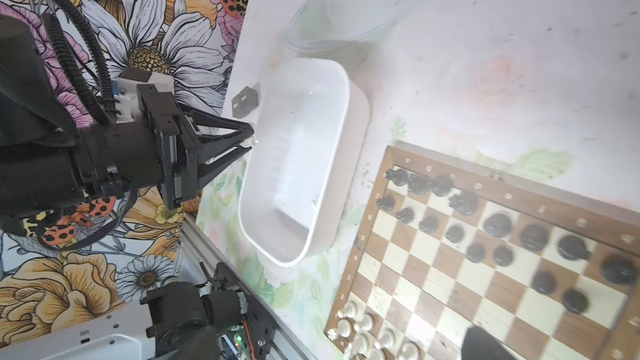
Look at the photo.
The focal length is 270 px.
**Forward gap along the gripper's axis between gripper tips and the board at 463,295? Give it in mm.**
120 mm

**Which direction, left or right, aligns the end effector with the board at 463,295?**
right

